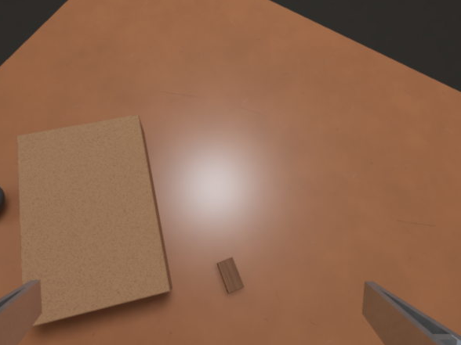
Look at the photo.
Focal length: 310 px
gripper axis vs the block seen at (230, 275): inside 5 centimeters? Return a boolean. False
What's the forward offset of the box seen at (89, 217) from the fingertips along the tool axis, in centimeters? 20.9 centimeters
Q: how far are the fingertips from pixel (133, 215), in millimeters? 227 millimeters
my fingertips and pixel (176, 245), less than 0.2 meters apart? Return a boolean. False
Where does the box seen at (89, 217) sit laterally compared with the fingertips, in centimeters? 11.7 centimeters left
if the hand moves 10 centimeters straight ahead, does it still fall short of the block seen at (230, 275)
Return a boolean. True
